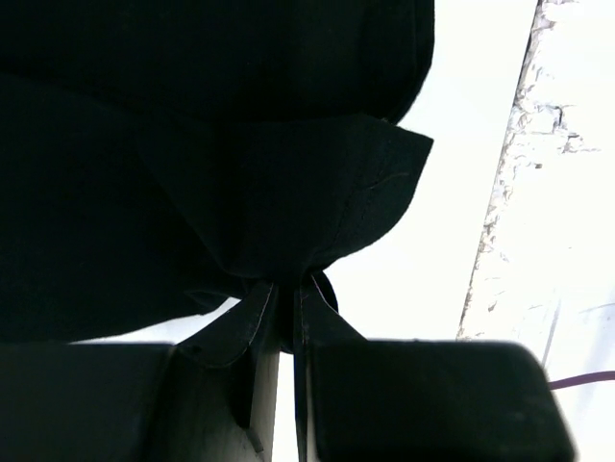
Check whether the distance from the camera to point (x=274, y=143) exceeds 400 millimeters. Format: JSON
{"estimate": false}
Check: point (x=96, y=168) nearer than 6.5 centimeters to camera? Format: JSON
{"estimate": false}
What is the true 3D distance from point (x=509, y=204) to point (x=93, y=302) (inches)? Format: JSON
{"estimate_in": 10.1}
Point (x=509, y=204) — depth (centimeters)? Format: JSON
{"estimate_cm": 25.4}
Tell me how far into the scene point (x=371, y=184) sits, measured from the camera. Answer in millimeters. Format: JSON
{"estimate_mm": 160}
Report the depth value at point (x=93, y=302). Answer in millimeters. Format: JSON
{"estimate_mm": 171}
